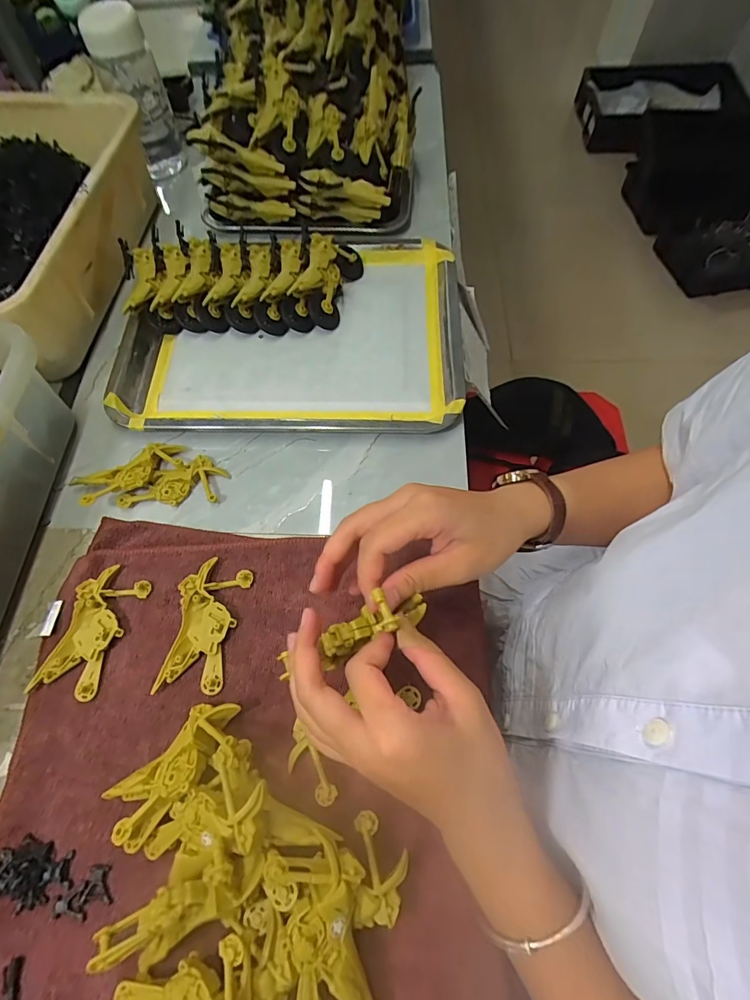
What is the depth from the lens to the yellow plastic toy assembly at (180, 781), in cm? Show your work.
Opposite edges: (201, 703), (126, 853)
True size across the line of sight ~ 11.2 cm
Size in pixels = sqrt((201 - 126)**2 + (853 - 703)**2) = 168 px
Focal length ~ 440 px
Depth = focal length * true size / size in pixels = 440 * 11.2 / 168 = 29.3 cm
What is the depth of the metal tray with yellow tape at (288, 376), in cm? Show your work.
Opposite edges: (119, 341), (462, 341)
True size across the line of sight ~ 35.8 cm
Size in pixels = 462 - 119 = 343 px
Depth = focal length * true size / size in pixels = 440 * 35.8 / 343 = 45.9 cm
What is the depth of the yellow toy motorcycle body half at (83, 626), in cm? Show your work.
Opposite edges: (114, 564), (51, 683)
True size across the line of sight ~ 10.6 cm
Size in pixels = sqrt((114 - 51)**2 + (683 - 564)**2) = 135 px
Depth = focal length * true size / size in pixels = 440 * 10.6 / 135 = 34.5 cm
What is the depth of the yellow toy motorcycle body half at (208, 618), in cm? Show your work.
Opposite edges: (210, 558), (174, 682)
True size across the line of sight ~ 10.1 cm
Size in pixels = sqrt((210 - 174)**2 + (682 - 558)**2) = 129 px
Depth = focal length * true size / size in pixels = 440 * 10.1 / 129 = 34.4 cm
